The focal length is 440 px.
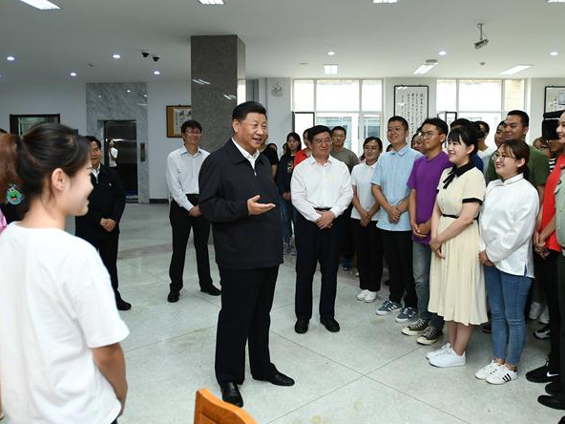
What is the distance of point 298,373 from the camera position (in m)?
3.00

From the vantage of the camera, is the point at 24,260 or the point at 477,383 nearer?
the point at 24,260

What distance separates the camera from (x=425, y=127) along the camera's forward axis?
3.43 m

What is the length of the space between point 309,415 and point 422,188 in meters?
1.89

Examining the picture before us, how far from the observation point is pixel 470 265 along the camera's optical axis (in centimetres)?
294

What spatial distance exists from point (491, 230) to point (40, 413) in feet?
8.29

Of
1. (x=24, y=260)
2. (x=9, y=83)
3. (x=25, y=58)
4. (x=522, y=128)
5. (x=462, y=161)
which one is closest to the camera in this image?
(x=24, y=260)

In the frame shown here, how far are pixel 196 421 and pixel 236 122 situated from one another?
5.65 ft

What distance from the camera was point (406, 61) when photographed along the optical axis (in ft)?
31.2

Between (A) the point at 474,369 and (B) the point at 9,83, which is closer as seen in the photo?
(A) the point at 474,369

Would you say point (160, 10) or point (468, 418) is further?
point (160, 10)

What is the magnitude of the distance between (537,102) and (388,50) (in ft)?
19.9

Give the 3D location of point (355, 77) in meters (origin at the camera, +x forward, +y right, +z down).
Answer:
(11.89, 2.02, -3.72)

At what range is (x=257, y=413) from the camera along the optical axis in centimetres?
258

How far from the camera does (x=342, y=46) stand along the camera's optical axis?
7.99m

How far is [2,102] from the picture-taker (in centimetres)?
1257

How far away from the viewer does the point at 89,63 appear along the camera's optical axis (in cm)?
954

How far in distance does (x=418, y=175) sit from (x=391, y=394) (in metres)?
1.67

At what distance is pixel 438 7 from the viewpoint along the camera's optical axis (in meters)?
5.64

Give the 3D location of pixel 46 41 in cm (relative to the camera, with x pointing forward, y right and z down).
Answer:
(756, -413, -300)

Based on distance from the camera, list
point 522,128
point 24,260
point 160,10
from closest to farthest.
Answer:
point 24,260, point 522,128, point 160,10

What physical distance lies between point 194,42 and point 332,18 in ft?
7.71

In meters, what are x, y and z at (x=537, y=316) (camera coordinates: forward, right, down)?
(3.99, 2.29, 0.92)
